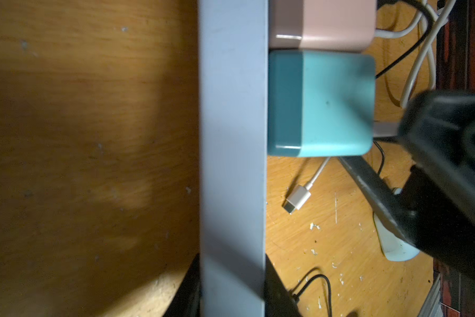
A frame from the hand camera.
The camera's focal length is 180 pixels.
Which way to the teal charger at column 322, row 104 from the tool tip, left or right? Right
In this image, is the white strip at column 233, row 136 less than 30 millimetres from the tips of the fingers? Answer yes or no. No
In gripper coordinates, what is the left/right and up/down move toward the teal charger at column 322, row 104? 3.6 centimetres right; 7.5 centimetres up
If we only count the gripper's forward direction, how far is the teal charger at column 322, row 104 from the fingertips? 0.7 centimetres
